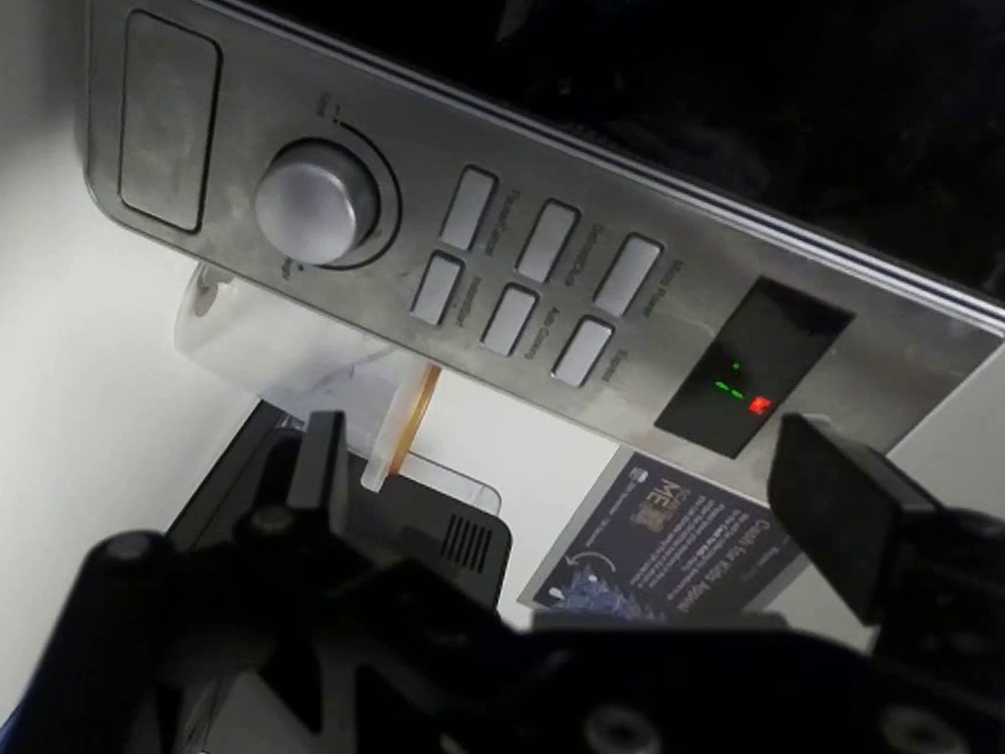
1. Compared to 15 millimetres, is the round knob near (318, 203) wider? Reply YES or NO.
YES
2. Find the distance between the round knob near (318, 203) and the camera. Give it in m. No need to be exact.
0.21
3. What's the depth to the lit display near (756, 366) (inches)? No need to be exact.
8
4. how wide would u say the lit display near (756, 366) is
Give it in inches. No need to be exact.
1
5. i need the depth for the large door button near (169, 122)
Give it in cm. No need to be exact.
23
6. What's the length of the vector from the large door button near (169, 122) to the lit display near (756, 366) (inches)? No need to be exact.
7
